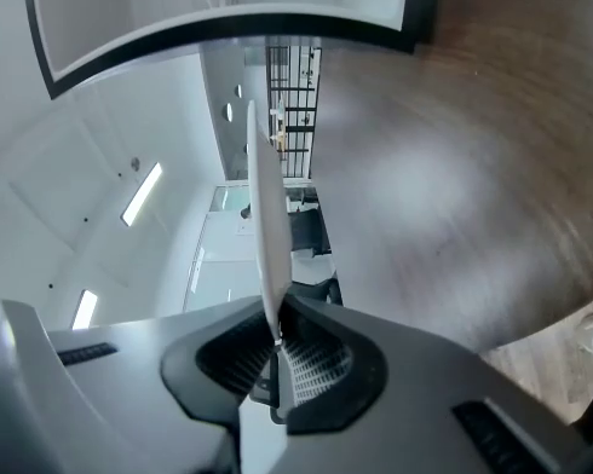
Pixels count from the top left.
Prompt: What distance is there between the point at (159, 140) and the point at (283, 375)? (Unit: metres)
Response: 4.47

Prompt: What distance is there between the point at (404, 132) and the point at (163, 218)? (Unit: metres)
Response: 4.28

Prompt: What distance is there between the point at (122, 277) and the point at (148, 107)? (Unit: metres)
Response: 3.22

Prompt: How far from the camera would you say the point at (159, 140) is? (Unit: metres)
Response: 2.94

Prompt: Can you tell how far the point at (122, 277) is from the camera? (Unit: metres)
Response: 2.33

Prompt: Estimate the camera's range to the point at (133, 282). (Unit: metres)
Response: 2.49

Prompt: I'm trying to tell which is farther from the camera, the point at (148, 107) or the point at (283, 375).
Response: point at (148, 107)

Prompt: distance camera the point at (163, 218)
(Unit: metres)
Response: 3.31

